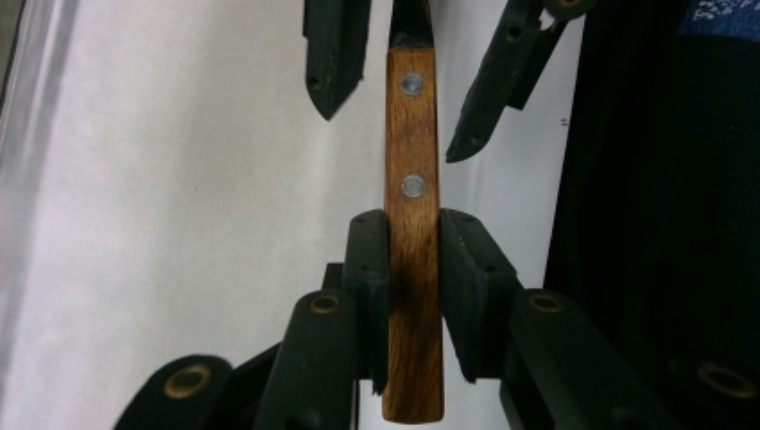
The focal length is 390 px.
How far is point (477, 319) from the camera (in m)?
0.07
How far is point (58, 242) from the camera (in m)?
0.17
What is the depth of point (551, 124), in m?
0.15
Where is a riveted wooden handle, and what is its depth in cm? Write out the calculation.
Location: (413, 162)
Edge pixels: (389, 235), (438, 235)
Span in pixels = 438 - 389 = 49 px
Real span ~ 1.1 cm
Distance = focal length * real span / span in pixels = 390 * 1.1 / 49 = 8.8 cm
